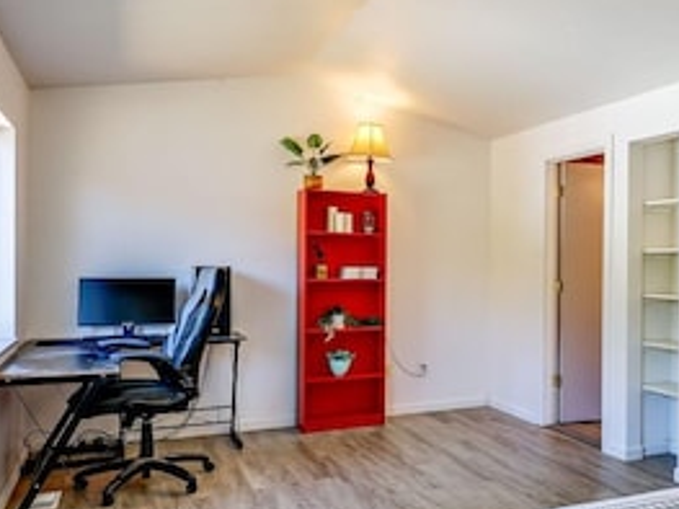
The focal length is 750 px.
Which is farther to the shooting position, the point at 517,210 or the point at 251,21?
the point at 517,210

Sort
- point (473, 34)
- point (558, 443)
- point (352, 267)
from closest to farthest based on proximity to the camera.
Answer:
point (473, 34), point (558, 443), point (352, 267)

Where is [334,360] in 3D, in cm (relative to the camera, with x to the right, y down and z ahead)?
(1, 74, 547)

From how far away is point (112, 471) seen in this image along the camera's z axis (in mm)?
4599

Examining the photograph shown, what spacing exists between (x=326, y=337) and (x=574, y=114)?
2.38 metres

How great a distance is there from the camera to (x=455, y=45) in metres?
4.18

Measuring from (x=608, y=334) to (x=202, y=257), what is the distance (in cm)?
281

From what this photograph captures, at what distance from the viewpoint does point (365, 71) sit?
5.17 m

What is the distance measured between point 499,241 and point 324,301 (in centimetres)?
144

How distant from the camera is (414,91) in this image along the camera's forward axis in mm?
5292

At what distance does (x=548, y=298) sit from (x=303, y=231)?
180 cm

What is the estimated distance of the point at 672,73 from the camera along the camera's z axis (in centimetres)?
369

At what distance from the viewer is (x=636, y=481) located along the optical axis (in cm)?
391

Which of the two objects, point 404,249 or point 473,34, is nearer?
point 473,34

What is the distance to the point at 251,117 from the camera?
5611mm

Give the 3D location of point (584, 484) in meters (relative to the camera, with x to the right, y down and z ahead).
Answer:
(1.33, 1.25, 3.91)

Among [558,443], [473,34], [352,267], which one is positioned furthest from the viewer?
[352,267]

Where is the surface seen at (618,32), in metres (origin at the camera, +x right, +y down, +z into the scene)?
(1.34, -1.08, 3.39)

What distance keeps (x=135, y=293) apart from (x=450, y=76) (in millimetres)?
2401

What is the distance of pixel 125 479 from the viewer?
4.21 meters

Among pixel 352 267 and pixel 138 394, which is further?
pixel 352 267

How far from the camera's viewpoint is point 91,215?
5350 millimetres

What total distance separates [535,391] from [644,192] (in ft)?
5.89
